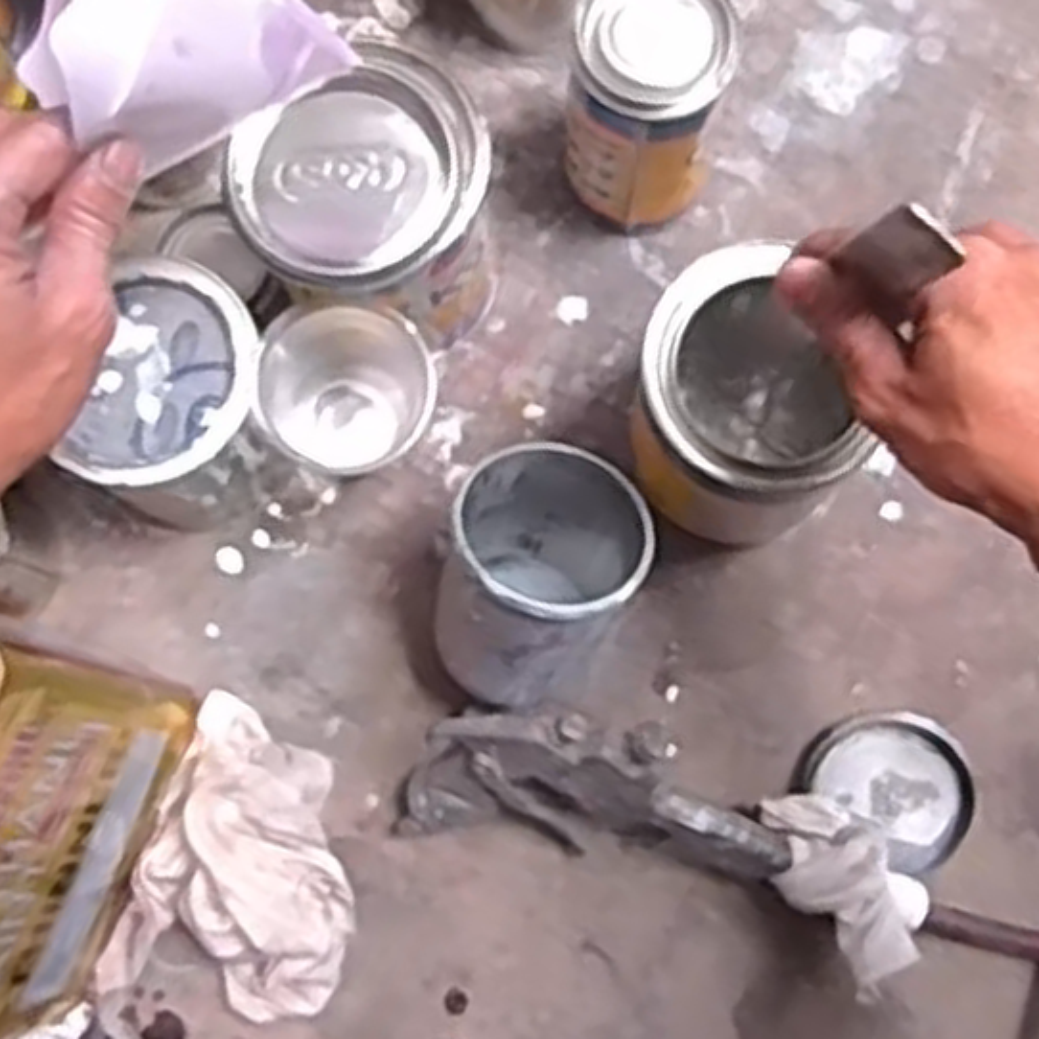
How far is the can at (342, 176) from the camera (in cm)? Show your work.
Edges: (430, 60), (432, 348)
Physical size ≈ 13.2 cm
Size in pixels = √((432 − 430)² + (348 − 60)²) = 288 px
Focal length ≈ 1390 px
Distance from the camera = focal length × physical size ÷ size in pixels = 1390 × 13.2 ÷ 288 = 63.7 cm
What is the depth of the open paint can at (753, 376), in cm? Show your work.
Edges: (677, 276), (788, 530)
Physical size ≈ 12.6 cm
Size in pixels = √((788 − 677)² + (530 − 276)²) = 277 px
Distance from the camera = focal length × physical size ÷ size in pixels = 1390 × 12.6 ÷ 277 = 63.2 cm
